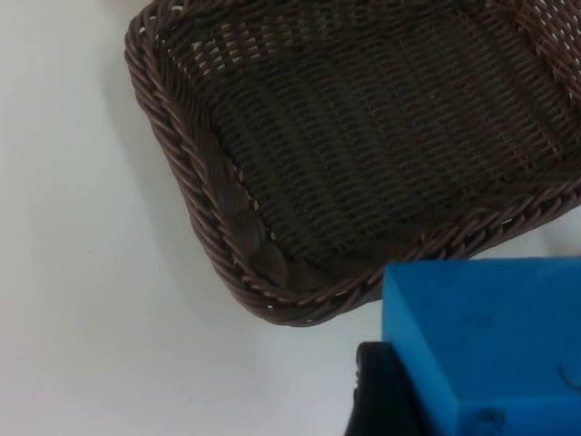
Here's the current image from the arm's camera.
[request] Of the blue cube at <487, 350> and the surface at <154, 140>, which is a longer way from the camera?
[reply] the surface at <154, 140>
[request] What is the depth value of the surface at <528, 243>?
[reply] 34.9cm
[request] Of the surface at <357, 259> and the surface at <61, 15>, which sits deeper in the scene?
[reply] the surface at <61, 15>
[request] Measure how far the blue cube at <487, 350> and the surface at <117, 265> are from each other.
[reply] 26.3cm
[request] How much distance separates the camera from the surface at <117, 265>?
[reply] 31.5cm
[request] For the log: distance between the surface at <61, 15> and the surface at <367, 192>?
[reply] 23.0cm
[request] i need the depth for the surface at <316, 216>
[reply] 32.4cm
